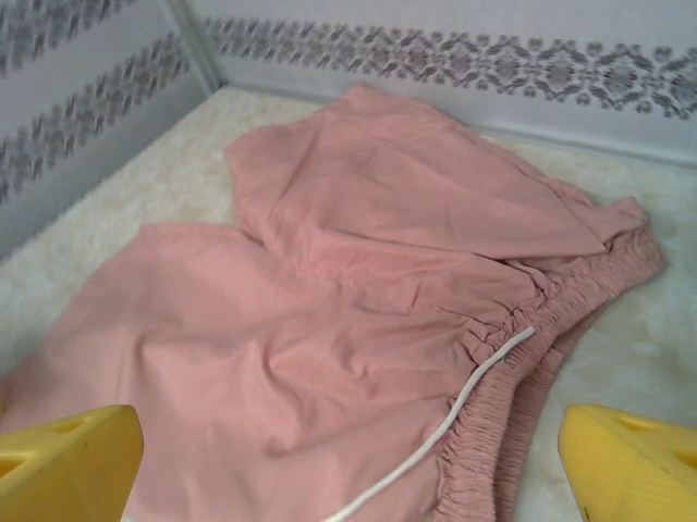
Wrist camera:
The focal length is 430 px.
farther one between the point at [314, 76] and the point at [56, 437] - The point at [314, 76]
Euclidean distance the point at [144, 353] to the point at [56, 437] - 399 millimeters
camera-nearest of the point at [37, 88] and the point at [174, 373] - The point at [174, 373]
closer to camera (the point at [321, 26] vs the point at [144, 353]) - The point at [144, 353]
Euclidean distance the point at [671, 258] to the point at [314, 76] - 558 millimeters
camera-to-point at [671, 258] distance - 376 millimeters
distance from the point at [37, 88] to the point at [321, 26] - 431 millimeters
